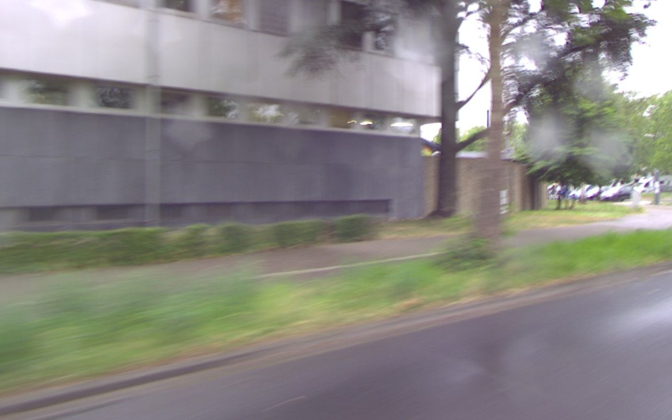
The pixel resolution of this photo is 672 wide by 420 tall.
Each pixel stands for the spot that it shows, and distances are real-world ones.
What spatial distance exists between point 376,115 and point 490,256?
552 inches

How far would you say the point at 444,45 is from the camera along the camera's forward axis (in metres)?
15.2

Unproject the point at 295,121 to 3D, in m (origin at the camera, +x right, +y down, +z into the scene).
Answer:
(-1.31, -2.73, 18.37)

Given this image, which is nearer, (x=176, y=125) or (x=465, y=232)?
(x=465, y=232)

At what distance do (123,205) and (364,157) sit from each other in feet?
27.1

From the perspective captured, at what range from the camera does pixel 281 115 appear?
1804cm

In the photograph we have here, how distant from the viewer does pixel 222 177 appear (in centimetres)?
1685

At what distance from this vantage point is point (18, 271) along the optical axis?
360 inches

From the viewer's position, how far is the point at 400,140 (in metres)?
21.1

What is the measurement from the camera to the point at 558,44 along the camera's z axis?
52.0 ft

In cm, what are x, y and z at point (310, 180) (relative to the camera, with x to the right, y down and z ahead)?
(-81, -92, 1871)

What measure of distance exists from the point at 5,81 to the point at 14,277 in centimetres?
680

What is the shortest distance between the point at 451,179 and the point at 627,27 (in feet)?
21.9

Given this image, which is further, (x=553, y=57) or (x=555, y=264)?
(x=553, y=57)

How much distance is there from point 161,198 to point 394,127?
8.96 m

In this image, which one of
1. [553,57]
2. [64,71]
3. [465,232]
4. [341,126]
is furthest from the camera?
[341,126]

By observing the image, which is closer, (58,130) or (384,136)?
(58,130)

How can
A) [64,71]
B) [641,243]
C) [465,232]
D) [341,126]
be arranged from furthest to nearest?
[341,126] → [64,71] → [641,243] → [465,232]

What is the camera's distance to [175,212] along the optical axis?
16103 millimetres

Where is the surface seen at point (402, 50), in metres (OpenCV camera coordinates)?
(2.39, -5.48, 20.34)

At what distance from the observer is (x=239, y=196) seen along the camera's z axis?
17.2 metres

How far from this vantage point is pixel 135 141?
601 inches

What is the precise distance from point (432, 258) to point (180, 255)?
4.89 metres
